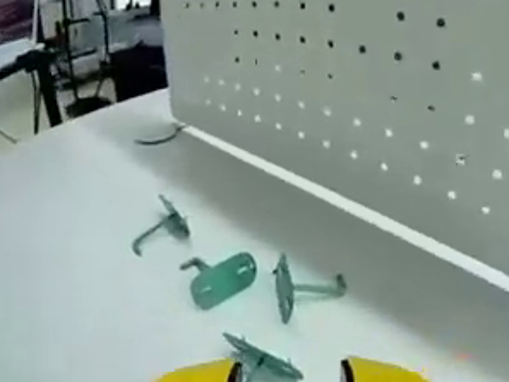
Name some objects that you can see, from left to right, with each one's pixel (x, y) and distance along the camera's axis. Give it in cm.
- green plastic hook: [173, 223], 26.6 cm
- green plastic hook: [211, 286], 19.9 cm
- green plastic hook: [285, 286], 19.8 cm

